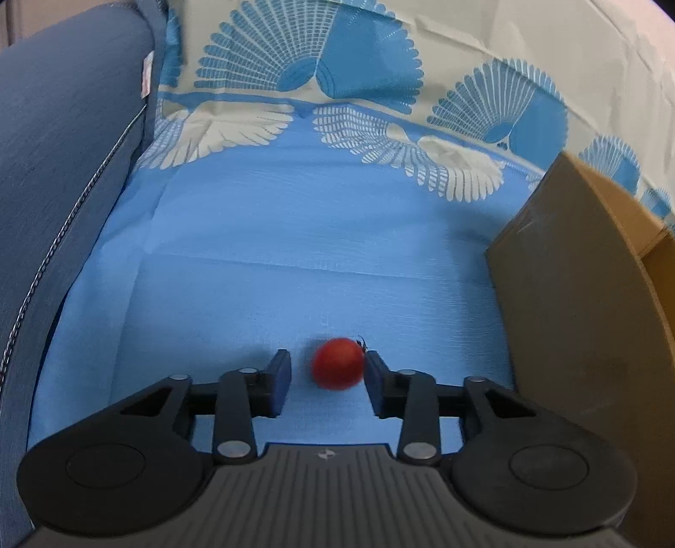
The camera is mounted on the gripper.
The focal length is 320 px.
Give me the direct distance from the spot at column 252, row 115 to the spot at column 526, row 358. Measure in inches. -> I get 15.3in.
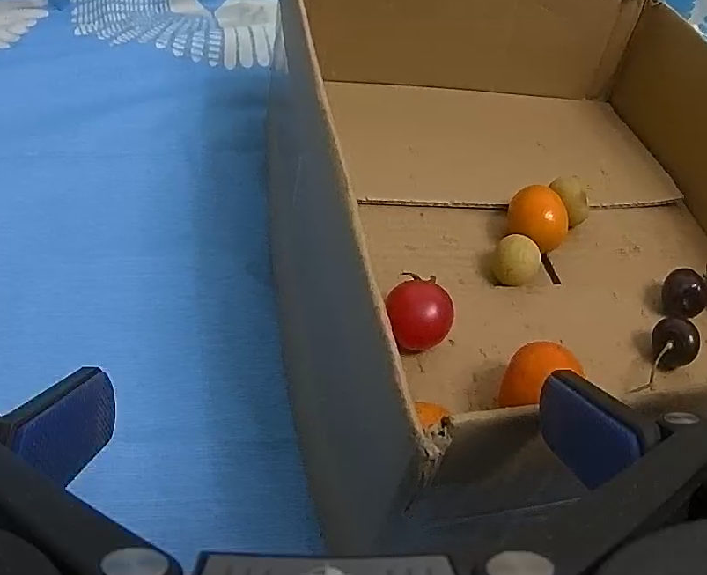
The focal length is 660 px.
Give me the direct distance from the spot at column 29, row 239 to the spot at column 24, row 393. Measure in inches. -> I get 4.2in.
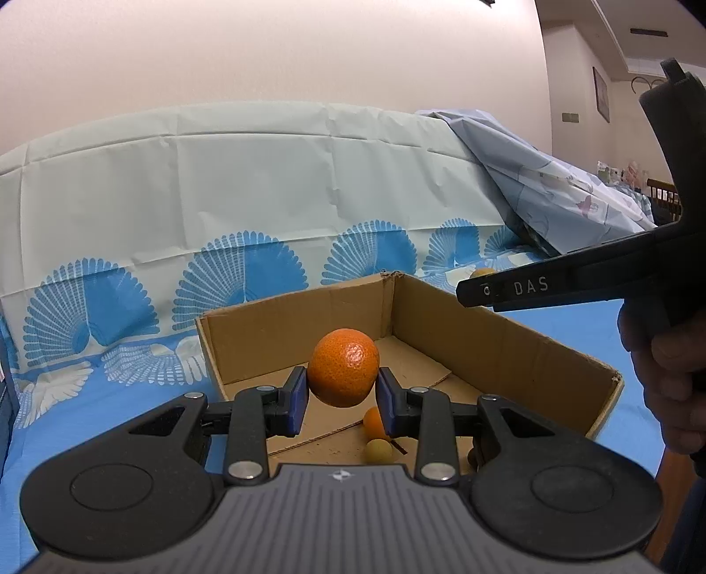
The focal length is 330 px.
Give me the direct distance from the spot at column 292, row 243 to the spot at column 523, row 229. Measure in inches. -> I get 34.2in.
